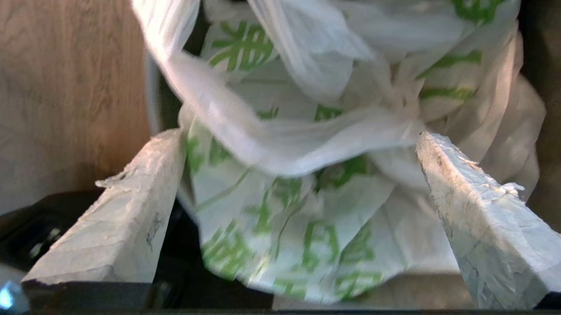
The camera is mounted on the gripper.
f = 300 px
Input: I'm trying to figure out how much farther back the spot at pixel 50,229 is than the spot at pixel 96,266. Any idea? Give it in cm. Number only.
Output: 29.9
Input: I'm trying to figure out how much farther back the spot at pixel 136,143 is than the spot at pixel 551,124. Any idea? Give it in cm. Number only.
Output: 35.5
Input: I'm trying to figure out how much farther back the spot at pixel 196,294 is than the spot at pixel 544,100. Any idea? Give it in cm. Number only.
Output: 20.0
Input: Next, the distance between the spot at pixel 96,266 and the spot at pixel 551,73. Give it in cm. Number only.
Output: 22.1
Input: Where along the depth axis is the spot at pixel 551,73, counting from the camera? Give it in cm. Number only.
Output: 16.2
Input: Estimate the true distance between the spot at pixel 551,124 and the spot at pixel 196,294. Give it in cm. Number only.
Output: 37.0
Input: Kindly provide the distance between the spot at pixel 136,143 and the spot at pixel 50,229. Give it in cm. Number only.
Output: 19.1
